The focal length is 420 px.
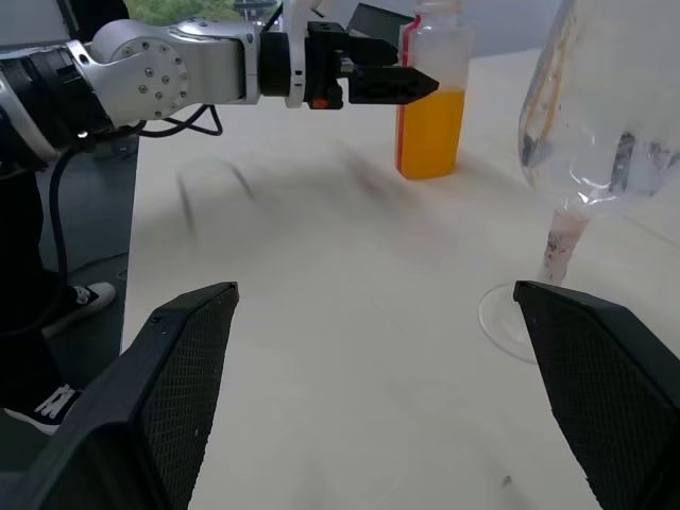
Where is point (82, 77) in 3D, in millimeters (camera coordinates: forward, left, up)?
(279, 167, 121)

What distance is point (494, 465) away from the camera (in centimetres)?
18.4

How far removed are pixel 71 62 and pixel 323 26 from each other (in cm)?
17.9

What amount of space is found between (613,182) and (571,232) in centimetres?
3.9

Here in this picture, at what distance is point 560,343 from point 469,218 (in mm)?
274

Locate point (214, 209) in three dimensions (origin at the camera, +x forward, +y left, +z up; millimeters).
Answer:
(382, 107, 43)

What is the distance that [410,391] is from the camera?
0.719ft

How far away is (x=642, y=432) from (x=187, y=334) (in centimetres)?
7.4

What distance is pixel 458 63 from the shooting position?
13.90 inches

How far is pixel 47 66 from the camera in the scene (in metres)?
0.27

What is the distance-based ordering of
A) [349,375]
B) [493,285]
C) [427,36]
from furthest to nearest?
[427,36] > [493,285] > [349,375]

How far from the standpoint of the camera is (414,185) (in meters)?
0.40

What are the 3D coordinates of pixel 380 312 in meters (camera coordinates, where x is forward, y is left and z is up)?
(0.266, -0.031, -0.035)

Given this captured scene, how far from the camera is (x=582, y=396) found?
7.7cm

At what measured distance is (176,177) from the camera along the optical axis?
1.435 feet

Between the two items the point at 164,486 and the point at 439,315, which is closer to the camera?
the point at 164,486

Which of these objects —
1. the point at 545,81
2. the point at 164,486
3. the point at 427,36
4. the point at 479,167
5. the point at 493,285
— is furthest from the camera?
the point at 479,167

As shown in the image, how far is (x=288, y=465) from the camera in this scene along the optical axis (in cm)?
19.2

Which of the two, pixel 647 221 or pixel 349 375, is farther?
pixel 647 221

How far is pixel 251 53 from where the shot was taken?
311mm

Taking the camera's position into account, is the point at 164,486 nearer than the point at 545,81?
Yes

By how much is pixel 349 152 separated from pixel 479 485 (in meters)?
0.36

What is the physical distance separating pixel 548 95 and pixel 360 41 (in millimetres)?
208
